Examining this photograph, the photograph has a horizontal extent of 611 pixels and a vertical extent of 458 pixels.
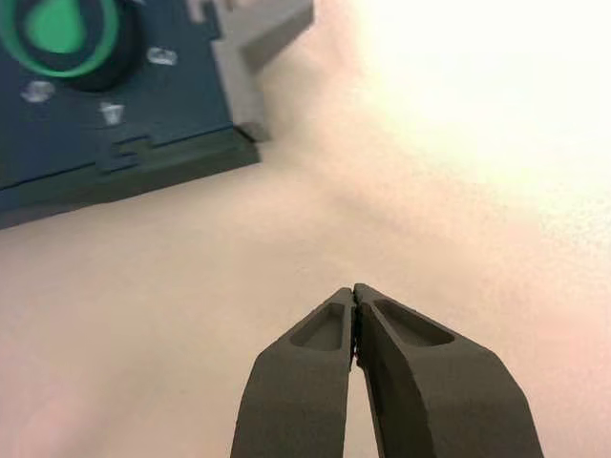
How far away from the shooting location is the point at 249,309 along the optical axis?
0.904 feet

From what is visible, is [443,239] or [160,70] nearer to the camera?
[160,70]

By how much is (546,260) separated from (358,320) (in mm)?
204

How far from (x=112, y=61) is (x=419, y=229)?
19.5 centimetres

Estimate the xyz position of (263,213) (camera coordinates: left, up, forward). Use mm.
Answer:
(27, 10, 270)

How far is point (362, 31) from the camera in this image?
0.256 metres

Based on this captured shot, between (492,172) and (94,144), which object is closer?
(94,144)

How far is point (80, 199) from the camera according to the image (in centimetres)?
21.4

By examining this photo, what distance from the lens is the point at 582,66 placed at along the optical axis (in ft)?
0.824

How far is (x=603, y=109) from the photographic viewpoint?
9.95 inches

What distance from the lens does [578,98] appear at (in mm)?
253

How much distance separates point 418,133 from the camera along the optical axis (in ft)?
0.854

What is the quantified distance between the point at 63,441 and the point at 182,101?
0.834 feet

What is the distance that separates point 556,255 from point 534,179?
2.10 inches

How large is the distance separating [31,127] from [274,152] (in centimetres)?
12.9

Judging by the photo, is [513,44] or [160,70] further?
[513,44]

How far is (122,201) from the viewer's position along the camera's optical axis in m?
0.273

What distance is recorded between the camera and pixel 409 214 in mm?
265

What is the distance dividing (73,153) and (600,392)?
35.3 centimetres

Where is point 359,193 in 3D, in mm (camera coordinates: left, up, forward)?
(-36, 24, 266)

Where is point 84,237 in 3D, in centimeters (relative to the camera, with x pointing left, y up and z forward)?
(14.5, -0.5, 27.6)
